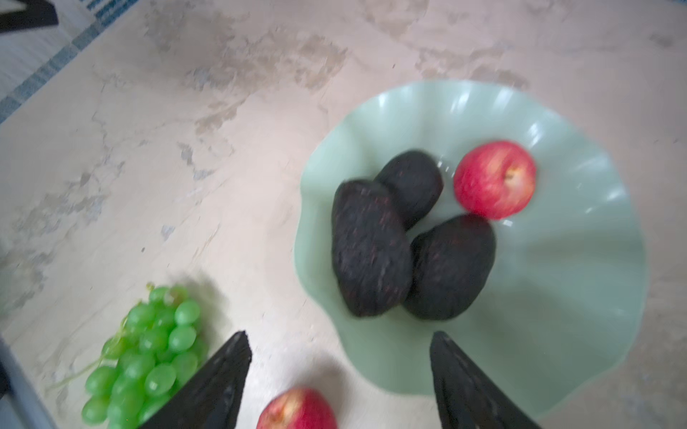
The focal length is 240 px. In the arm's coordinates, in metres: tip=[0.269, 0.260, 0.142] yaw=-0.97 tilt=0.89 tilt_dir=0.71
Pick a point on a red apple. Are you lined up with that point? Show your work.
Red apple: at (494, 180)
Where the gripper would land if lowered vertically: (349, 340)
Error right in the image ≈ 0.109 m
Error up in the image ≈ 0.099 m
Image right, in the arm's axes = (cos(yaw), sin(yaw)) = (cos(-0.97), sin(-0.97)) = (0.565, -0.825)
Image up, in the arm's axes = (-sin(yaw), cos(yaw)) = (0.825, 0.565)
Move = error right · image right + error up · image up = 0.109 · (0.565, -0.825) + 0.099 · (0.825, 0.565) = (0.143, -0.034) m
New position = tip + move = (0.269, 0.260) + (0.143, -0.034) = (0.412, 0.226) m
Length of the move = √(0.143² + (-0.034)²) = 0.147 m
Lined up (within 0.02 m)? 0.147 ≥ 0.02, so no
